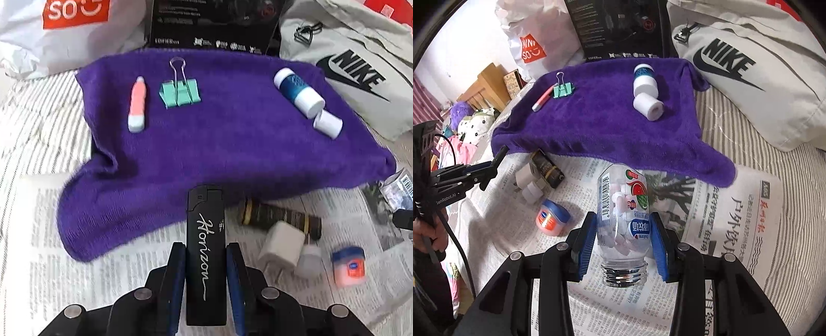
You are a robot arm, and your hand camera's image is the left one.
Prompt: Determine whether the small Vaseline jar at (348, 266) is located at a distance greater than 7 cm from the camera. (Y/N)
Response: Y

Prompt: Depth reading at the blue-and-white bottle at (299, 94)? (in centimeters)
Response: approximately 27.8 cm

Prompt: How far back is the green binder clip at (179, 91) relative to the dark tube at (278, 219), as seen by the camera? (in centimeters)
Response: approximately 6.5 cm

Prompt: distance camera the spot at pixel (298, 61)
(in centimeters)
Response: approximately 33.3 cm

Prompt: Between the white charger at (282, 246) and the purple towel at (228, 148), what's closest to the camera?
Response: the white charger

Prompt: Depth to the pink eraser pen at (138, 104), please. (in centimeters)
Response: approximately 22.7 cm

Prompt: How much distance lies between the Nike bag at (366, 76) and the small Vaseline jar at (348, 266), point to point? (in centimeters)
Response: approximately 31.4 cm

